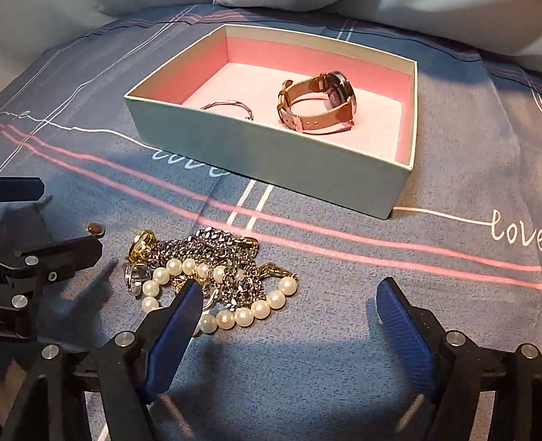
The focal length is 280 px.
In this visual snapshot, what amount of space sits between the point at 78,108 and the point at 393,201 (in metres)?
0.354

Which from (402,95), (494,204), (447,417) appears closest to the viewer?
(447,417)

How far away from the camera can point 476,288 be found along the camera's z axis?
0.131 meters

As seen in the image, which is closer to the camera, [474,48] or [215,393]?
[215,393]

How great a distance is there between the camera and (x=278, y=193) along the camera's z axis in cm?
18.7

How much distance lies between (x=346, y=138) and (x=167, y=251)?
158 mm

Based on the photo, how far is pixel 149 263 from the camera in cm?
15.8

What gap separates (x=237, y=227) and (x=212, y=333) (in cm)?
6.7

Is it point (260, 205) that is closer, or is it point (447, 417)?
point (447, 417)

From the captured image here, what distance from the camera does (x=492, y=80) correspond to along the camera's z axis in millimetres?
236

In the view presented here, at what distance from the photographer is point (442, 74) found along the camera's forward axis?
0.260 meters

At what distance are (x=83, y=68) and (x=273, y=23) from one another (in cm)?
32.2

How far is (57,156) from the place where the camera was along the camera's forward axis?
21.9 centimetres

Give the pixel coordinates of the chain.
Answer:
(220, 248)

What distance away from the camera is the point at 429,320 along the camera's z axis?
81 mm

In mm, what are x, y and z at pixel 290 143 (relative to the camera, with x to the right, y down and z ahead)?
(10, -42, 152)

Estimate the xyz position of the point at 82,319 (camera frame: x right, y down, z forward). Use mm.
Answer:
(-112, 60, 133)

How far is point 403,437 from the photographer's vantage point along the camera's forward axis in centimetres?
9.2
